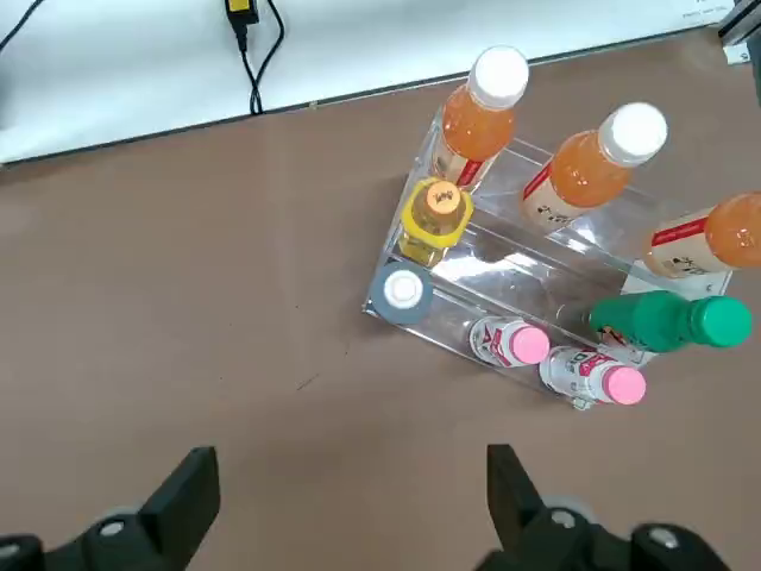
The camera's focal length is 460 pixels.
[request] How far are the fingers' ends from the green bottle, in cm? Answer in JSON.
[reply] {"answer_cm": 41.2}
